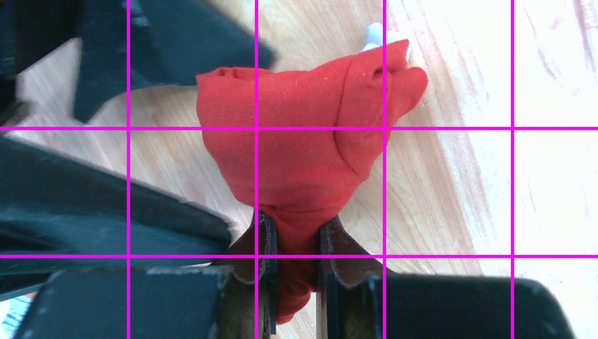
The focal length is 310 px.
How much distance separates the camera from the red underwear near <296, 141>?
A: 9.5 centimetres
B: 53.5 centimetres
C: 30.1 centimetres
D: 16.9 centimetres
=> A
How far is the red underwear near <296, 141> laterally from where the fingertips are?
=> left by 0.1 centimetres
